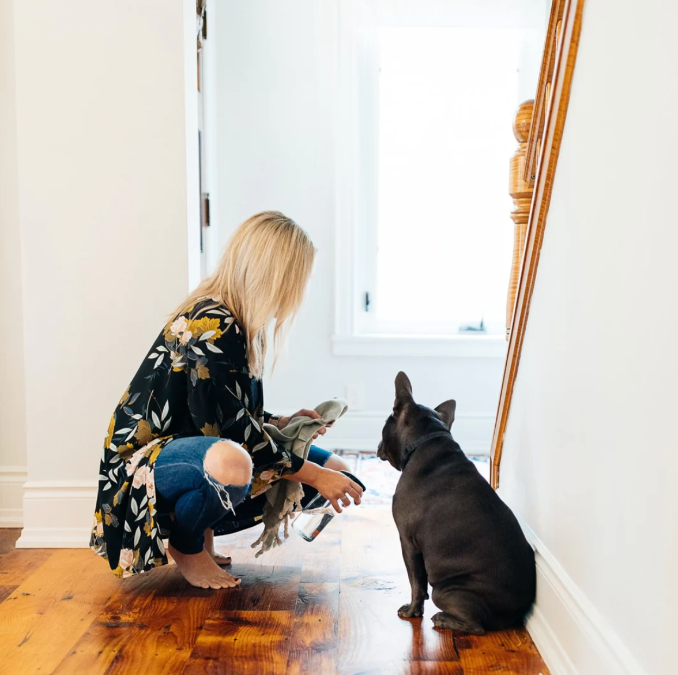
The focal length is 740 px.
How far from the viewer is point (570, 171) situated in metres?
1.60

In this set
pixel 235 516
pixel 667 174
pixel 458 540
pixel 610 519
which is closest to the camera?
pixel 667 174

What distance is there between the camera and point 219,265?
80.0 inches

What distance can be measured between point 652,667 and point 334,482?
100 centimetres

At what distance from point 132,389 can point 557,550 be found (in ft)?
3.75

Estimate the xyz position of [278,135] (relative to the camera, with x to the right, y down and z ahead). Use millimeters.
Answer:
(-326, -1093, 3982)

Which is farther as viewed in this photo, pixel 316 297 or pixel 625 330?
pixel 316 297

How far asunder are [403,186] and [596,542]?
3.06 m

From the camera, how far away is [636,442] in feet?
3.79

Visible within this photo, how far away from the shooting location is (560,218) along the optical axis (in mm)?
1655

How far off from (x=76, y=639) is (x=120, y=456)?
0.46 metres

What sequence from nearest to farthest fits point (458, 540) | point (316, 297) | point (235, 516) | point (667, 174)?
point (667, 174), point (458, 540), point (235, 516), point (316, 297)

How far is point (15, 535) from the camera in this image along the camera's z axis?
2508 millimetres

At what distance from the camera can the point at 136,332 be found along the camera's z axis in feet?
7.88

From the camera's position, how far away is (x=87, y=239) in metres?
2.37

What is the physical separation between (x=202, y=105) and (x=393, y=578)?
256 cm

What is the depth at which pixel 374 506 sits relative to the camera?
2.88 m

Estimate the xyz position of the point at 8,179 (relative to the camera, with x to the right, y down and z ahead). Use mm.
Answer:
(-1162, -555, 2592)

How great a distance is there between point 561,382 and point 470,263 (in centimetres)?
268

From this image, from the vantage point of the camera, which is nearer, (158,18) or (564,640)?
(564,640)

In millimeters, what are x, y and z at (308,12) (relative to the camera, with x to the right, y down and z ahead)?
(-161, -1726, 3912)

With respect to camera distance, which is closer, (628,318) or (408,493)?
(628,318)

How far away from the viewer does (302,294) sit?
2021mm
